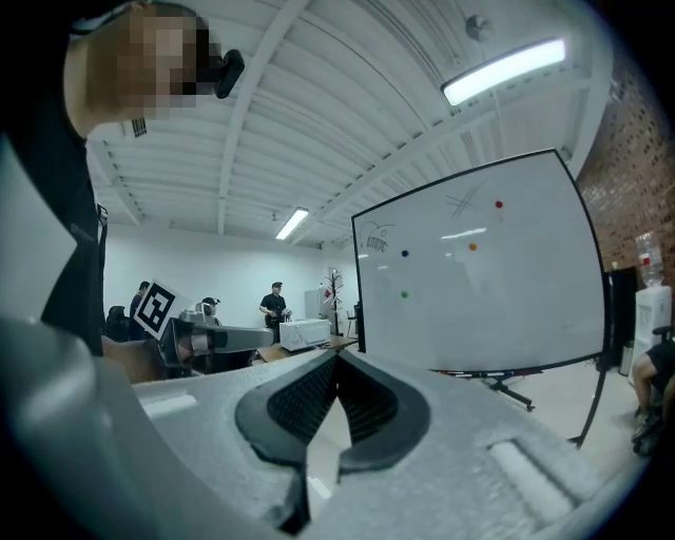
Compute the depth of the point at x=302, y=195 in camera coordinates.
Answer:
About 2.6 m
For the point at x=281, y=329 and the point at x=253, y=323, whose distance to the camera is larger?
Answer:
The point at x=253, y=323
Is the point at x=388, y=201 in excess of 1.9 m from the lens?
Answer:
Nope
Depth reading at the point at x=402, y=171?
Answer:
About 2.1 m
